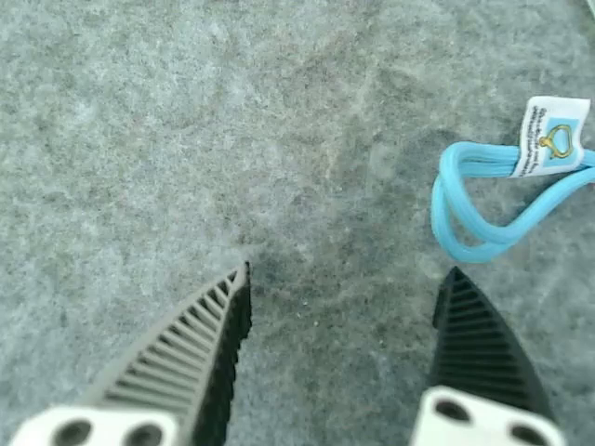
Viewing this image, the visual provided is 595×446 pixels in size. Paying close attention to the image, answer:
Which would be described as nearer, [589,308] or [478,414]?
[478,414]

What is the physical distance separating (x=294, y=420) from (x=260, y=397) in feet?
0.041

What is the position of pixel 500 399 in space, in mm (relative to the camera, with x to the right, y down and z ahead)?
(41, 34, 84)

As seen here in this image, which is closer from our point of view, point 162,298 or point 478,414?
point 478,414

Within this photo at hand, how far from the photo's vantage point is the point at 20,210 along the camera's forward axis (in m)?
0.142

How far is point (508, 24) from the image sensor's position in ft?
0.523

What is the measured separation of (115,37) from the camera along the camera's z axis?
0.517 feet

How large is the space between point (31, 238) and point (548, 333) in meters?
0.174

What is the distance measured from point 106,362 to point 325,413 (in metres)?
0.071

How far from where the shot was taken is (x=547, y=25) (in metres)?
0.159

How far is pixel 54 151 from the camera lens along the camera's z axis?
147mm

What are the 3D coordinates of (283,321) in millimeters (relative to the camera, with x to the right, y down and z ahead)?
(-4, 31, 137)

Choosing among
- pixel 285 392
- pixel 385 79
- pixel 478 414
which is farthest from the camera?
pixel 385 79

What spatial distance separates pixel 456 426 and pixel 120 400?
0.061 meters

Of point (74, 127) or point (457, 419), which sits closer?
point (457, 419)

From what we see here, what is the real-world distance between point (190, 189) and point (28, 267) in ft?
0.190

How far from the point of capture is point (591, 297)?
13.9 centimetres

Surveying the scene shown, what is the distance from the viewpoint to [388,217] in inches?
5.65

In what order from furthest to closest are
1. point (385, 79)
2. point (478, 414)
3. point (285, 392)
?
point (385, 79)
point (285, 392)
point (478, 414)

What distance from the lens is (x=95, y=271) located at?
13.8 cm

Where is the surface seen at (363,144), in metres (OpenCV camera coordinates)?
(0.024, -0.030, 0.149)

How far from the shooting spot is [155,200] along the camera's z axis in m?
0.144

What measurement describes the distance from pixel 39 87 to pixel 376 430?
16.6 cm
